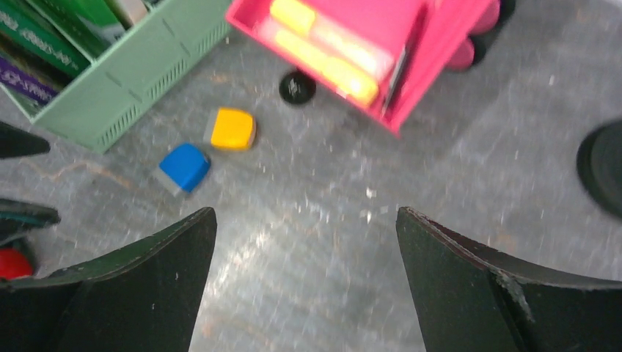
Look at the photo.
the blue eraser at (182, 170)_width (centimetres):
5.2
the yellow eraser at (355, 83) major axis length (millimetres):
47
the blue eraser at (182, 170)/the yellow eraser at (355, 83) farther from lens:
blue eraser
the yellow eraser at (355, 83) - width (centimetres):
2.0
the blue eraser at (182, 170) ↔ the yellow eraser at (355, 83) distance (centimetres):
20.8
